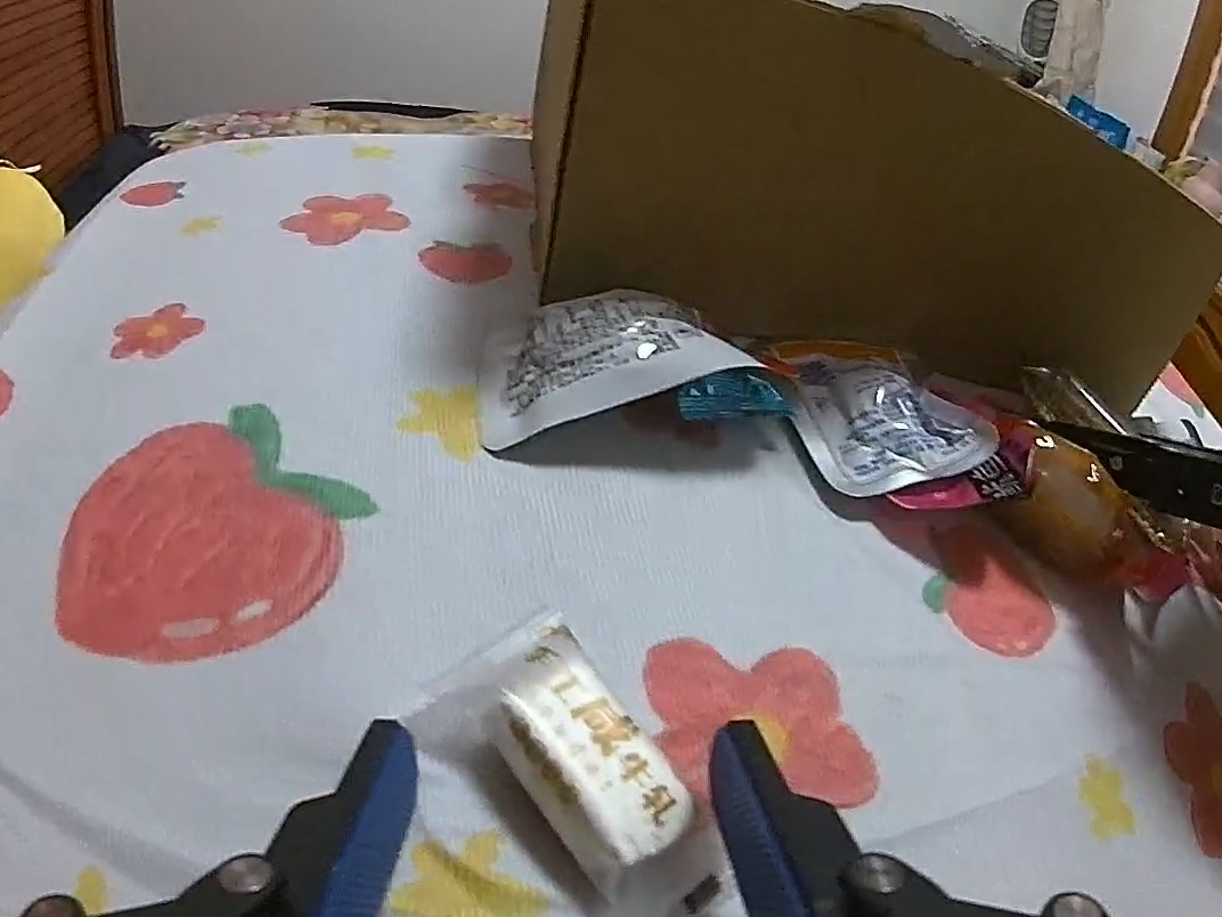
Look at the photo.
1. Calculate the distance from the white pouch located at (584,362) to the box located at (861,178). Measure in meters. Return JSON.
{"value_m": 0.111}
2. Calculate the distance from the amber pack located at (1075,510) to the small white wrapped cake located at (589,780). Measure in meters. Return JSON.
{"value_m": 0.162}
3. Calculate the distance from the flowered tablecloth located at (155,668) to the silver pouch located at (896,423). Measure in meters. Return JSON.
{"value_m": 0.208}
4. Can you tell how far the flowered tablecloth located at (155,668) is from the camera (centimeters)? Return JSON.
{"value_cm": 12.6}
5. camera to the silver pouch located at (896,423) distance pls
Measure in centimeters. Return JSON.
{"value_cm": 19.5}
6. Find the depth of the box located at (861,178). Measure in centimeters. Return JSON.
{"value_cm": 18.5}
